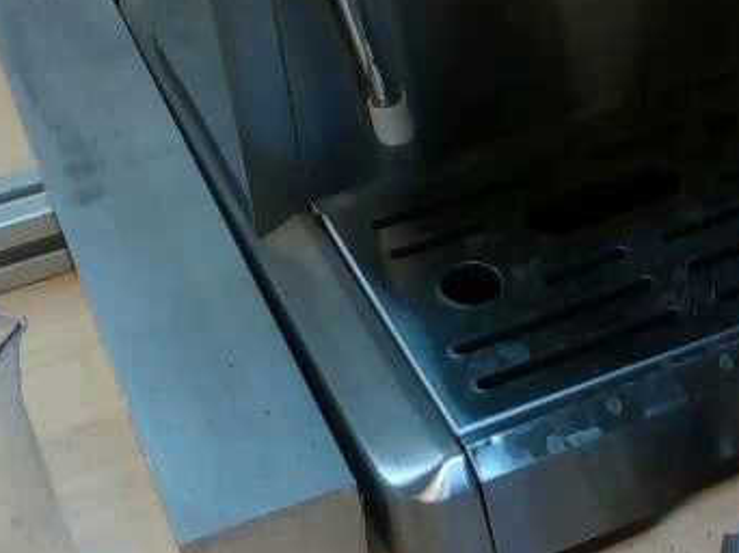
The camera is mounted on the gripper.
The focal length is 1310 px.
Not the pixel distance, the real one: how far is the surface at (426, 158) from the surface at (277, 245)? A string stretched from the surface at (426, 158) to the surface at (277, 245) would measure 59 mm.
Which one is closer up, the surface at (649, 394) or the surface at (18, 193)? Of the surface at (649, 394) and the surface at (18, 193), the shallower in depth is the surface at (649, 394).
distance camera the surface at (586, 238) The surface at (586, 238) lies at roughly 408 mm from the camera.
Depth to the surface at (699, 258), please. The distance from the camera to the surface at (699, 258) is 397 mm.
